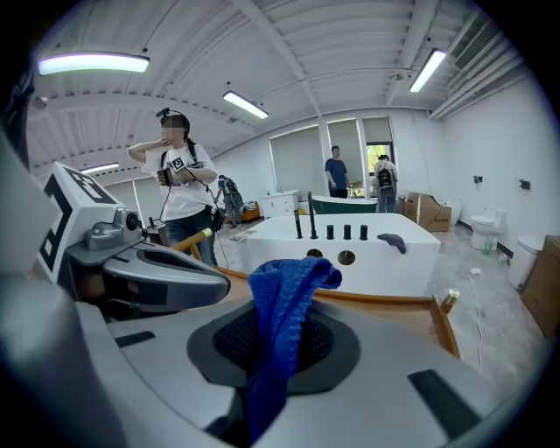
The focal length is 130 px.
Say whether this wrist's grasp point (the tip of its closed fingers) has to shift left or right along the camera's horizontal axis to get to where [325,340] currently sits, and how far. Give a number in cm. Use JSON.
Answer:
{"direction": "right", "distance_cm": 3.2}

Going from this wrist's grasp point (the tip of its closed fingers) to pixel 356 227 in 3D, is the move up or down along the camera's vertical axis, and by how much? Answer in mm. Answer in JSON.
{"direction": "up", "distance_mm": 76}

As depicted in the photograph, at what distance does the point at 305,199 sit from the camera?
12.519 feet

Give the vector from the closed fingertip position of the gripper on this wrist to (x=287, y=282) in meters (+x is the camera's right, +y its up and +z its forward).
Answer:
(0.013, 0.021, -0.027)

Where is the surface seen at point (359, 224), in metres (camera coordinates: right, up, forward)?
(0.644, 0.053, 0.954)

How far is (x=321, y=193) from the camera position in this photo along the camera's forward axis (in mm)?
3592

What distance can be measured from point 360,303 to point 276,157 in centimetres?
419.2

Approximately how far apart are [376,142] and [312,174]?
6.249ft

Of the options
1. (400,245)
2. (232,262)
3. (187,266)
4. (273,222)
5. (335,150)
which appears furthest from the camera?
(335,150)

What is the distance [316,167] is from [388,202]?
2041 millimetres

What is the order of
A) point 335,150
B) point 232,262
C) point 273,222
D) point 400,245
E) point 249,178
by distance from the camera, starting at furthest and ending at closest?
point 249,178, point 335,150, point 232,262, point 273,222, point 400,245

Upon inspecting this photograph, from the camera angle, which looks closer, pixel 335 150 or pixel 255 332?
pixel 255 332

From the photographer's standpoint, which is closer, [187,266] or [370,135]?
[187,266]

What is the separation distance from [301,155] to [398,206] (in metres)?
2.797

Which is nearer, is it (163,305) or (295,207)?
(163,305)

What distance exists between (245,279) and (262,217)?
4.015 m

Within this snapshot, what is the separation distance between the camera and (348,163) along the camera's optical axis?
9.912 ft

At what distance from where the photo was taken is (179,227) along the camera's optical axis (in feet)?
2.674

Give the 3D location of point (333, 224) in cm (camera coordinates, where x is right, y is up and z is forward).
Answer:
(46.9, 5.5, 105.9)

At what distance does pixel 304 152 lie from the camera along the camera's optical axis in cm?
336.3

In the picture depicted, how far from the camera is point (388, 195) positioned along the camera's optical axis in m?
2.171

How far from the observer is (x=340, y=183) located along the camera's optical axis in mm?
2604

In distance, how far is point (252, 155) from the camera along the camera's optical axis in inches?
153.03

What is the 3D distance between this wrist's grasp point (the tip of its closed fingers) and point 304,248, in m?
0.797

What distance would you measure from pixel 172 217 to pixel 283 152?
12.059ft

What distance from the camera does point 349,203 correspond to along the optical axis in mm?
2070

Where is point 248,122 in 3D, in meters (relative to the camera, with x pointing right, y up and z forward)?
(-0.783, 2.894, 2.902)
